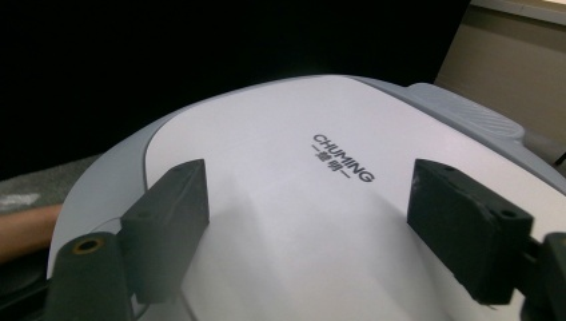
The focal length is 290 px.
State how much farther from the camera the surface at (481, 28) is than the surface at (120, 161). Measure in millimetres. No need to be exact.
Depth difference is 1299 millimetres.
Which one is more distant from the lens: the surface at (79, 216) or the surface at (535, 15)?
The surface at (535, 15) lies farther out.
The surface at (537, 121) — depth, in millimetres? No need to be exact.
Approximately 1371 millimetres.
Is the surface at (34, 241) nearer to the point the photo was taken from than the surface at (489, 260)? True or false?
False
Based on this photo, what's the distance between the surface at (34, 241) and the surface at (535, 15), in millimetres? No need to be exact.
Approximately 1795 millimetres.
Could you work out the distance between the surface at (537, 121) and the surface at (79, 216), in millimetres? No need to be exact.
About 1815 millimetres, straight-line.
